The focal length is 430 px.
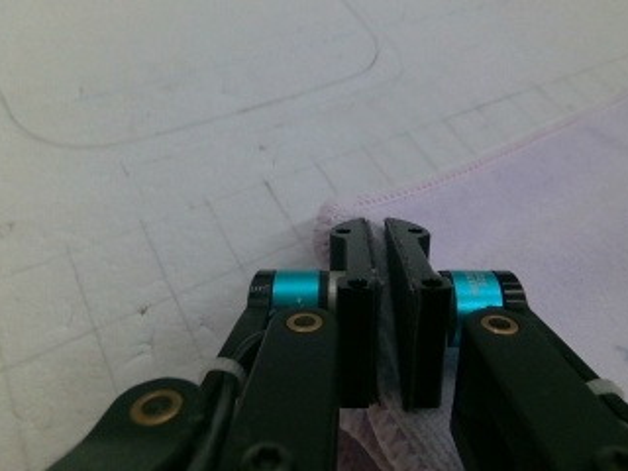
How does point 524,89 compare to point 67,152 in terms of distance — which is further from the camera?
point 524,89

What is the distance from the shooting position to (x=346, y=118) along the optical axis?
0.527 ft

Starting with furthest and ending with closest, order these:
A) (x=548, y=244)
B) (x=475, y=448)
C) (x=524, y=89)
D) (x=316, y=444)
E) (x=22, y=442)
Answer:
(x=524, y=89) → (x=548, y=244) → (x=22, y=442) → (x=475, y=448) → (x=316, y=444)

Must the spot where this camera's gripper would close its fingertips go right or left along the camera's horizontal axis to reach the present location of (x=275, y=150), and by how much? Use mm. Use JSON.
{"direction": "left", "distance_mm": 28}

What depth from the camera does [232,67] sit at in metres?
0.166

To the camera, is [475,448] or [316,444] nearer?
[316,444]

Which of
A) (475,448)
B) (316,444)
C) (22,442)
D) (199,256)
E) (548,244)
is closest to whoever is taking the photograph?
(316,444)

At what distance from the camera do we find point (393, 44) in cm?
19.0

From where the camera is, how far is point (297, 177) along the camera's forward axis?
0.142 metres

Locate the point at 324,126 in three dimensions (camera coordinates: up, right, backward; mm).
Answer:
(40, 4, -157)

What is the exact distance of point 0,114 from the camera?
139mm

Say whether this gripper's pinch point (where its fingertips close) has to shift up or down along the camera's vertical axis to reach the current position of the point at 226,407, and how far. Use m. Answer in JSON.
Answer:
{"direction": "down", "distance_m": 0.017}

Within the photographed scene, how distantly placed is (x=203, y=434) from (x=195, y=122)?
0.384 feet

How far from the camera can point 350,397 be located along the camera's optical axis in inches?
3.16

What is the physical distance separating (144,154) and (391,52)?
115 mm

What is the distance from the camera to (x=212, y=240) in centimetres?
12.6

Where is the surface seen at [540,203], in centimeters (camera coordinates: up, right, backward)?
(1.2, 8.3, -15.3)

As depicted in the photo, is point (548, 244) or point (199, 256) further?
point (548, 244)

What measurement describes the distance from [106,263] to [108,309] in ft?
0.043

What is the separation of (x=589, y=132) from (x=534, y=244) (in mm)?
75

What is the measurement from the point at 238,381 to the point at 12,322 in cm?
7.4

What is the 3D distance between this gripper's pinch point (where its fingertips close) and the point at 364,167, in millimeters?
48

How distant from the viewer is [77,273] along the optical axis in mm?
115

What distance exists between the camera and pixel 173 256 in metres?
0.122

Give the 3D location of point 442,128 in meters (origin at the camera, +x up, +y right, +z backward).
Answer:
(0.042, 0.051, -0.166)

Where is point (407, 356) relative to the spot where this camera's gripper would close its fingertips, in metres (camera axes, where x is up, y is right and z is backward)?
(-0.016, 0.003, 0.031)

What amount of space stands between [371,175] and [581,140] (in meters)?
0.100
